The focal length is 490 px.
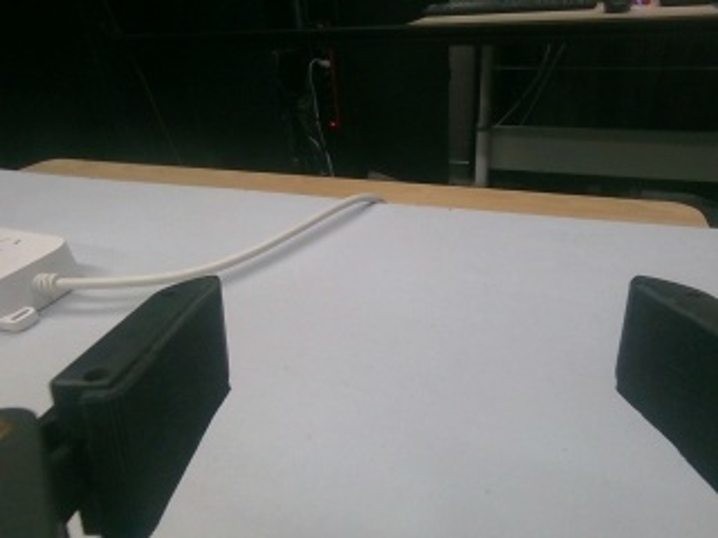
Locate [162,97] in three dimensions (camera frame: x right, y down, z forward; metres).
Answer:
(-0.606, -0.531, 1.513)

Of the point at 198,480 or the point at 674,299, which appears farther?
the point at 198,480

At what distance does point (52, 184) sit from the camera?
1.750 ft

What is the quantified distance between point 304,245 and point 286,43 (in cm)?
101.2

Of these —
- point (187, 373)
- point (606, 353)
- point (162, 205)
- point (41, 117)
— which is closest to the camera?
point (187, 373)

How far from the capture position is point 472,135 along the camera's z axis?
183.9 centimetres

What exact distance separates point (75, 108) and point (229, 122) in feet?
1.469

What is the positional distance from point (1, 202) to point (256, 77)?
1.244 meters

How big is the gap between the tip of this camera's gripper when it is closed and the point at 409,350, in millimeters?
145

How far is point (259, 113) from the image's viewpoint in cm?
165.4

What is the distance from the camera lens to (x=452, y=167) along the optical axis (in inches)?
77.16

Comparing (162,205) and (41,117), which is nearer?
(162,205)

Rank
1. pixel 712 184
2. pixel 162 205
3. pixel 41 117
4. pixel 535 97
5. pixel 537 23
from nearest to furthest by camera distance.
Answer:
pixel 162 205
pixel 537 23
pixel 41 117
pixel 712 184
pixel 535 97

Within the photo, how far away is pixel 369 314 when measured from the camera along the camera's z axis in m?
0.281

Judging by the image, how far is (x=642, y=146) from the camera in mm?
1548

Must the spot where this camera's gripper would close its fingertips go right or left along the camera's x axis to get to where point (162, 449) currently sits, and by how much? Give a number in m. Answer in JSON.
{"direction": "left", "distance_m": 0.039}

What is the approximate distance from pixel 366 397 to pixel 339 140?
2.104 meters

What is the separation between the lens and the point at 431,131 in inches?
82.78

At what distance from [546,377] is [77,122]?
1.542 m

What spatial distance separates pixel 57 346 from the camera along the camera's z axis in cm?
27.7

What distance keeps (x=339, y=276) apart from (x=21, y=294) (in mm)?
195

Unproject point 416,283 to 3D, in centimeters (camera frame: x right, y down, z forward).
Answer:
(3.6, 0.9, 30.8)

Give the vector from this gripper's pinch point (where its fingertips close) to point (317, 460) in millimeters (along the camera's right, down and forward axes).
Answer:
(-27, 71, 85)

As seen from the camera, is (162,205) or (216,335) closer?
(216,335)

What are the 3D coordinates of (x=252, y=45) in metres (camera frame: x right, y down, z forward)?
(-0.270, -0.568, 1.241)

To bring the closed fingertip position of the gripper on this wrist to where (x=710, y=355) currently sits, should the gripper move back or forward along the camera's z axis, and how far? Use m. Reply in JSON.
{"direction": "back", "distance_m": 0.036}

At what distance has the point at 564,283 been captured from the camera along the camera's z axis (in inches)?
11.68
